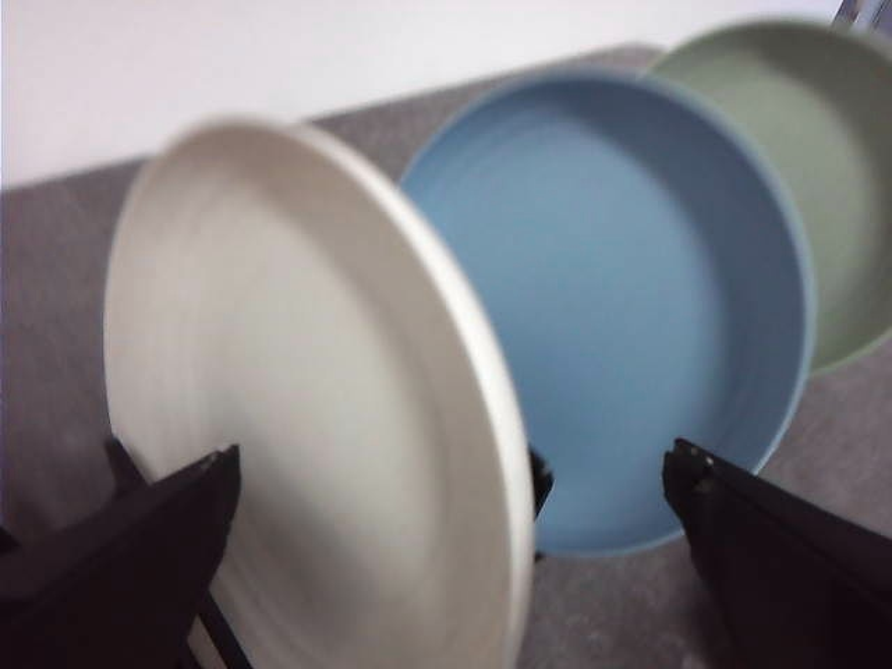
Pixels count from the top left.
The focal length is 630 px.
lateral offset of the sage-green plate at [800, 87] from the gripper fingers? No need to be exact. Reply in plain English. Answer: 18 cm right, more or less.
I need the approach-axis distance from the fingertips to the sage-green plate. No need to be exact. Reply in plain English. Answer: Roughly 26 cm ahead of the tips.
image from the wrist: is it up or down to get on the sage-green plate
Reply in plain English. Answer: Up, toward the sage-green plate.
